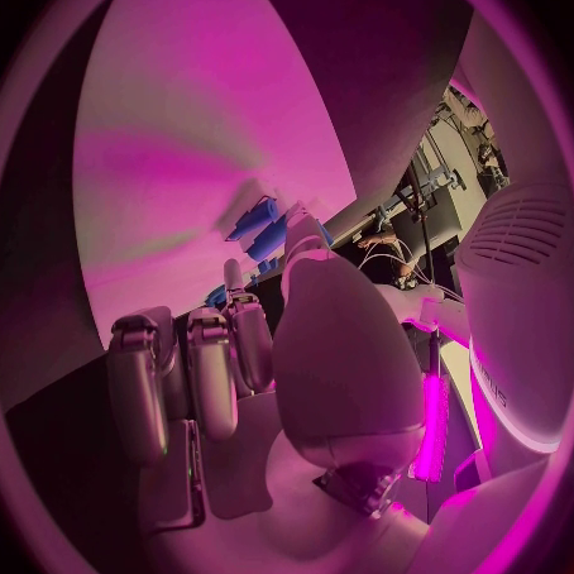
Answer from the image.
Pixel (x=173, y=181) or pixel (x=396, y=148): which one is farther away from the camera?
pixel (x=396, y=148)

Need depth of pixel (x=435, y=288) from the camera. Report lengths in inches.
approximately 16.3 in

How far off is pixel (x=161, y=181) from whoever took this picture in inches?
approximately 2.6 in

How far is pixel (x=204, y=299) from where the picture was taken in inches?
approximately 13.6 in

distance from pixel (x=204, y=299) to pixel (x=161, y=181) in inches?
approximately 12.2 in

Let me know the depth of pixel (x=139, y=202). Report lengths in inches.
approximately 2.6 in

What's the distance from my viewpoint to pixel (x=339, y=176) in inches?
approximately 7.4 in

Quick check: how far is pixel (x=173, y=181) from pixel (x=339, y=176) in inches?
approximately 7.2 in

